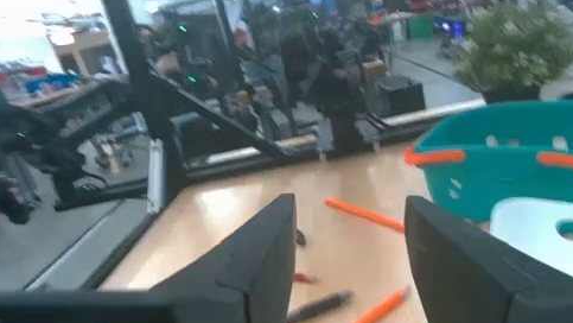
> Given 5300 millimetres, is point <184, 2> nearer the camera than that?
Yes.
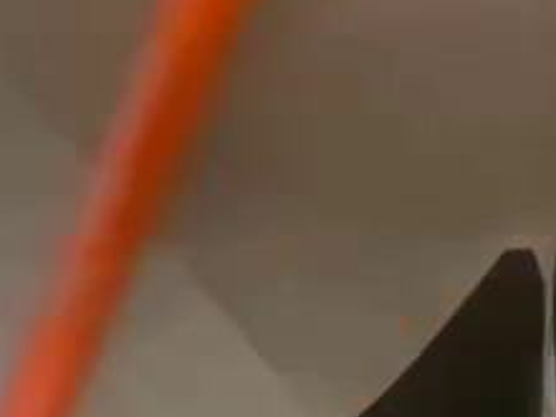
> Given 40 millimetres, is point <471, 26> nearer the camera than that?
No.
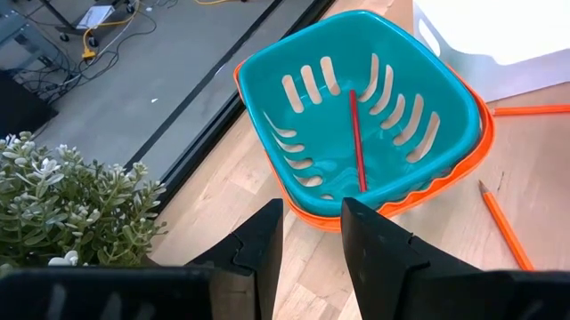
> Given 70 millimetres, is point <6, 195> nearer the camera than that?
No.
